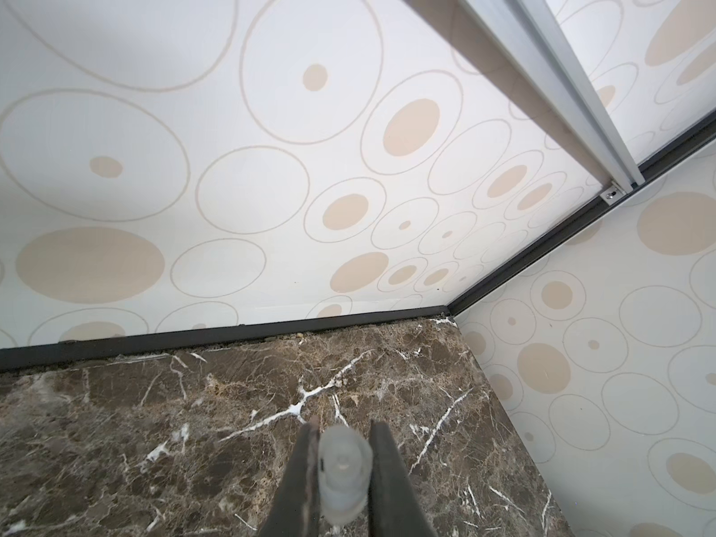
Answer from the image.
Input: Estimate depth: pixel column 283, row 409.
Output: That's 391 mm.
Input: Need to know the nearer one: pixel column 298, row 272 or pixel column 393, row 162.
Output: Closer: pixel column 393, row 162
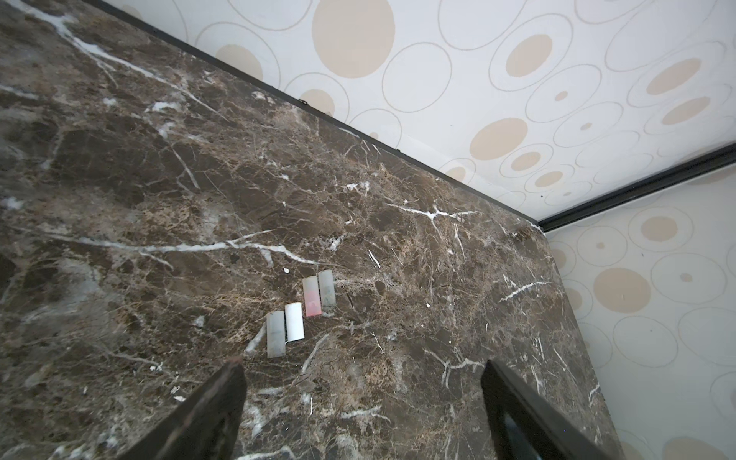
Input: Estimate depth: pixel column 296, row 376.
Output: That's 234 mm.
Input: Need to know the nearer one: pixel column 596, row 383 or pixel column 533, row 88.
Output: Closer: pixel column 533, row 88
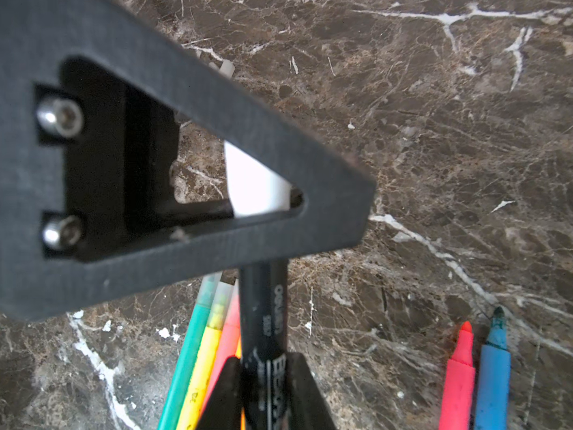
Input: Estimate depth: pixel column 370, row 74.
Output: That's 291 mm.
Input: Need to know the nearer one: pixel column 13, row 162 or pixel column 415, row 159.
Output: Closer: pixel column 13, row 162
